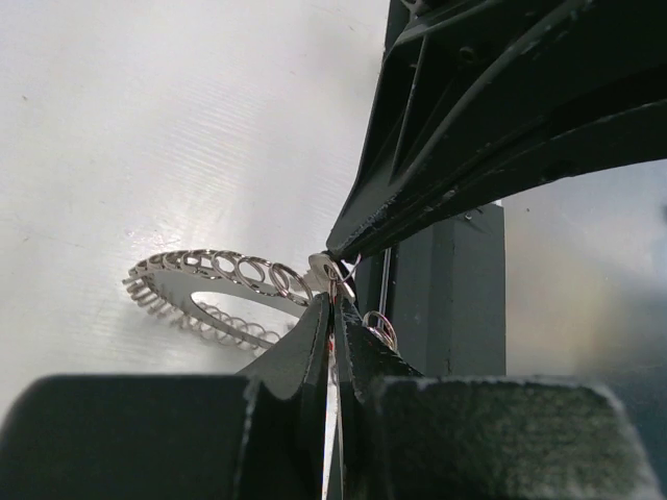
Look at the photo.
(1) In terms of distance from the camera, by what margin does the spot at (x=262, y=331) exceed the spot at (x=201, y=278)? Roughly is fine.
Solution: approx. 9 cm
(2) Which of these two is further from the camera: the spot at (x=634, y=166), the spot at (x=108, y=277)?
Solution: the spot at (x=634, y=166)
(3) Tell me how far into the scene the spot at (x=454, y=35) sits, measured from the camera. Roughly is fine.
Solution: approx. 12 cm
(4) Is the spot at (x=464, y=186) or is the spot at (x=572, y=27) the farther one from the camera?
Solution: the spot at (x=464, y=186)
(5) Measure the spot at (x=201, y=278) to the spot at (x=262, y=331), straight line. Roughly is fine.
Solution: approx. 10 cm
